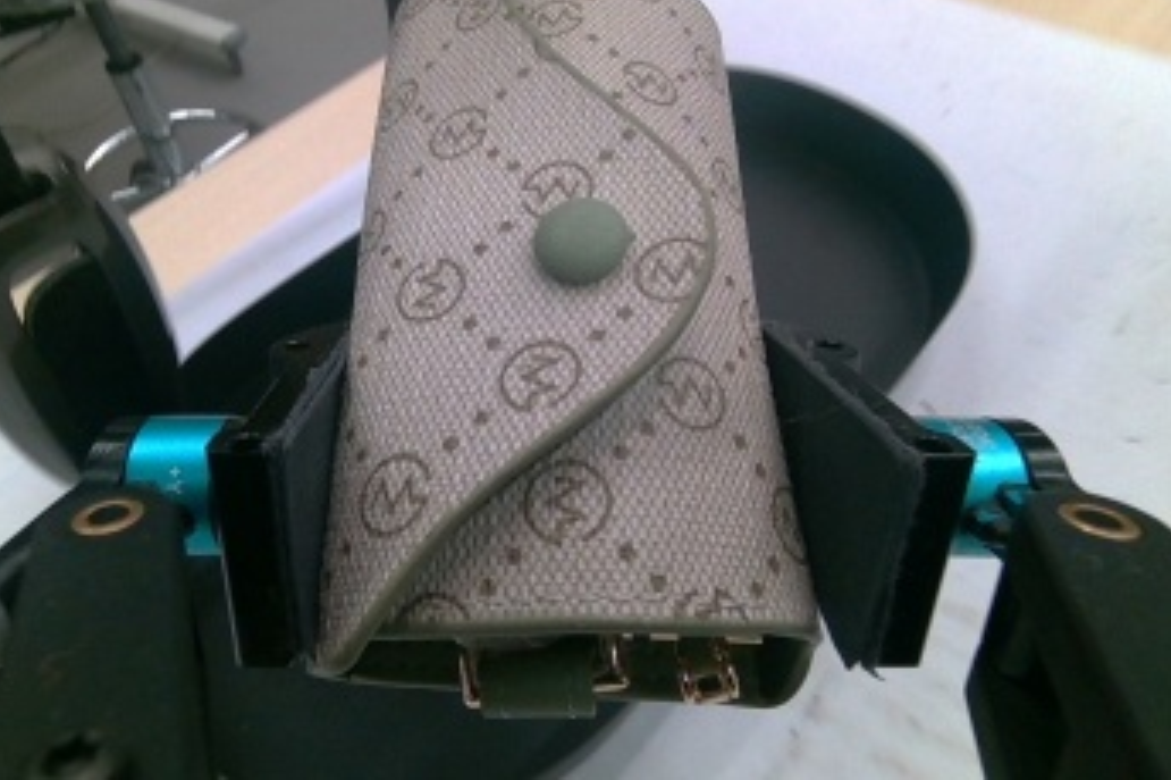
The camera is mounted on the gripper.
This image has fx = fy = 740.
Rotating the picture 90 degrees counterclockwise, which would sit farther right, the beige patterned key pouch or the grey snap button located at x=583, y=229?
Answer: the beige patterned key pouch
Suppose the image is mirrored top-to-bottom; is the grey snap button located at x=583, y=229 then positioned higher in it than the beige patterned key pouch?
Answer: no
